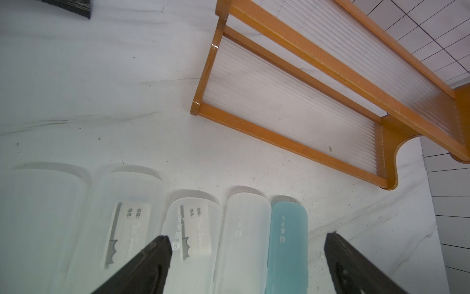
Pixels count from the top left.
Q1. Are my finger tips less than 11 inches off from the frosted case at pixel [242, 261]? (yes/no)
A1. yes

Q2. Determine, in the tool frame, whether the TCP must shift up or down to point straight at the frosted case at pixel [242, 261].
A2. down

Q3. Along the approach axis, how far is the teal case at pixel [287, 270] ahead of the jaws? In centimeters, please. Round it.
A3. 9 centimeters

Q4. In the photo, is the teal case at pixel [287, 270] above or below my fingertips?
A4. below

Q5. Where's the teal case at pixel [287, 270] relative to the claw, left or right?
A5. right

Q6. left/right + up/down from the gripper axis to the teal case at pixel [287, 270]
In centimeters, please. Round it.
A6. right: 7 centimeters, down: 20 centimeters

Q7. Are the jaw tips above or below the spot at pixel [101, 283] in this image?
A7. above

